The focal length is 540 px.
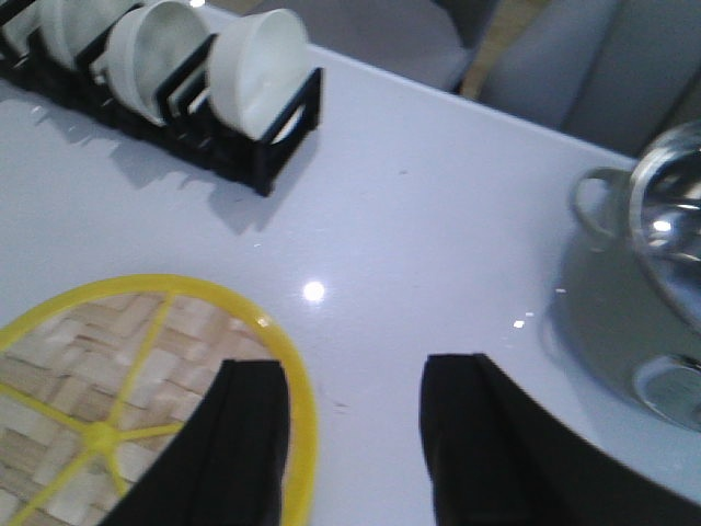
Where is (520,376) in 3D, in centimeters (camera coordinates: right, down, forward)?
(15.5, 11.2, 48.4)

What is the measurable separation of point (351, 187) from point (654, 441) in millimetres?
364

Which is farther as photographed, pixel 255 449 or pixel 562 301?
pixel 562 301

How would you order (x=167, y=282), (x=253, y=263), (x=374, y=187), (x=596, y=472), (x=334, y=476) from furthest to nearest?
1. (x=374, y=187)
2. (x=253, y=263)
3. (x=334, y=476)
4. (x=167, y=282)
5. (x=596, y=472)

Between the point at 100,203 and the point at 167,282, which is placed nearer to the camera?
the point at 167,282

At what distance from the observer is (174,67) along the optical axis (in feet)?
1.799

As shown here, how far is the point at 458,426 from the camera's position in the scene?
0.091 metres

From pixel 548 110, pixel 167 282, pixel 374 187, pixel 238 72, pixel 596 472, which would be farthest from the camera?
pixel 548 110

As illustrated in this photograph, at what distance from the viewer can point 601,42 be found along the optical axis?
68.6 cm

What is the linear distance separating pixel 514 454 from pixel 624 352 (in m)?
0.390

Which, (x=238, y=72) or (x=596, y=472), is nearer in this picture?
(x=596, y=472)

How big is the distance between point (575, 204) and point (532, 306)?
129 millimetres

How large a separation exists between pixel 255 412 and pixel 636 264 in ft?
1.223

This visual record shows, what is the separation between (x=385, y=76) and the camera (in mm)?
667

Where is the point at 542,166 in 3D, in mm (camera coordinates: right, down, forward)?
(222, -96, 614)

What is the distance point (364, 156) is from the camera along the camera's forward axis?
60.2 centimetres

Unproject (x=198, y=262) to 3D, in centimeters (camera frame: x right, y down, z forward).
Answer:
(-14.2, 1.2, 51.9)

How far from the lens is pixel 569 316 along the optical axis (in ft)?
1.559

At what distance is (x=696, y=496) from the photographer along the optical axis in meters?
0.444

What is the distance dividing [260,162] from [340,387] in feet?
0.725

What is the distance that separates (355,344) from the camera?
48.7cm

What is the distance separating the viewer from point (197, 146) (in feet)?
1.824

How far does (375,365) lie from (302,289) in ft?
0.324
